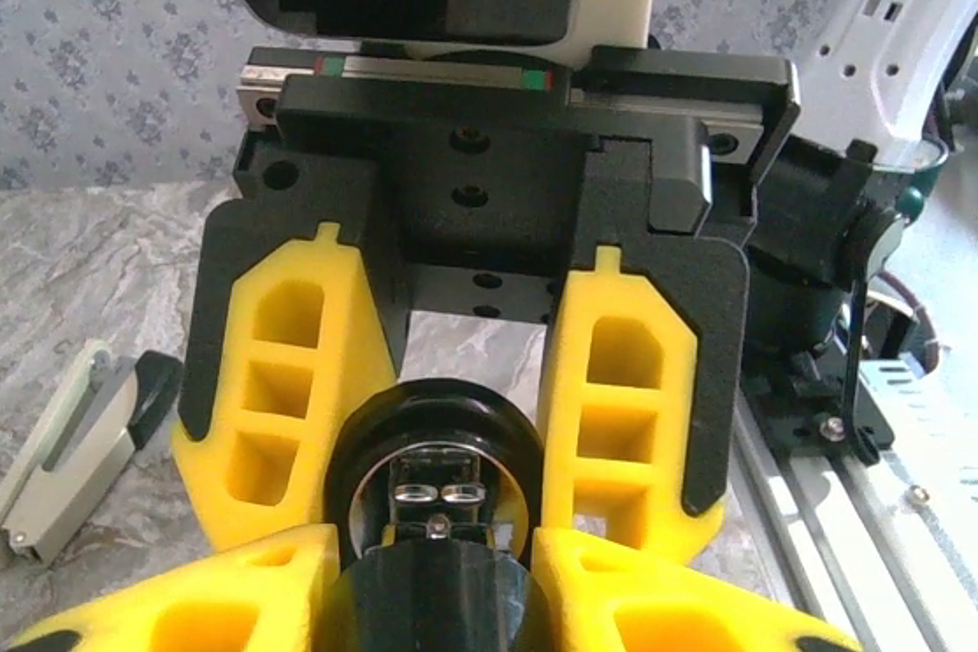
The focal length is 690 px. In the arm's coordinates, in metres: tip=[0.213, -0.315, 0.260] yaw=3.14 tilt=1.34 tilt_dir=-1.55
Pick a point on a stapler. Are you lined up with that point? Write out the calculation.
Stapler: at (109, 405)
Going straight down, the gripper lands at: (434, 568)
Gap right in the picture ≈ -0.215 m
Gap up in the picture ≈ 0.236 m
Picture right, in the arm's axes = (cos(yaw), sin(yaw)) = (cos(3.14), sin(3.14)) = (-1.000, 0.002)
Picture up, in the arm's axes = (-sin(yaw), cos(yaw)) = (-0.002, -1.000)
Move = gap right × picture right + gap up × picture up = -0.215 × (-1.000, 0.002) + 0.236 × (-0.002, -1.000) = (0.215, -0.236) m
Goal = tip + move = (0.213, -0.315) + (0.215, -0.236) = (0.428, -0.551) m
Length of the move = √(0.215² + (-0.236)²) = 0.319 m
Lined up (within 0.02 m)? 0.319 ≥ 0.02, so no
